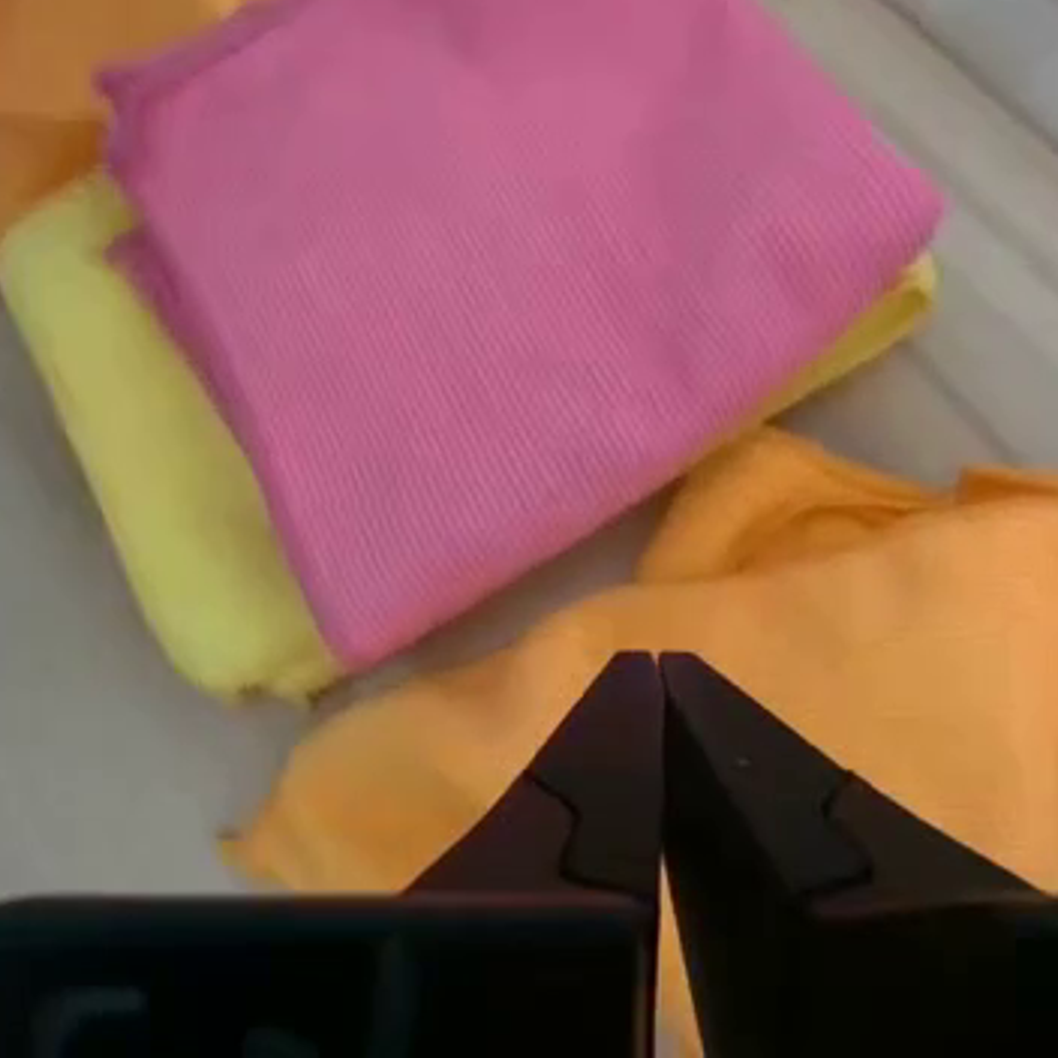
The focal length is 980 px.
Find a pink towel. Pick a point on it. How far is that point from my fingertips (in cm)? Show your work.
Where the fingertips would meet: at (672, 688), depth ≈ 10.9 cm
Pink towel: at (527, 202), depth ≈ 22.1 cm
Ahead = object depth - fingertip depth = 22.1 - 10.9 = 11.2 cm
Right of the fingertips ≈ -2.2 cm
Down from the fingertips ≈ -9.1 cm
Distance = sqrt(ahead^2 + right^2 + down^2) = sqrt(11.2^2 + (-2.2)^2 + (-9.1)^2) = 14.6 cm
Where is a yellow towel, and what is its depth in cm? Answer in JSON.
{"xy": [157, 455], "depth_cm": 23.8}
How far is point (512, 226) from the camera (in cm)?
22.1
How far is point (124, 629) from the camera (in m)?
0.251
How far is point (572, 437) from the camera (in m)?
0.208
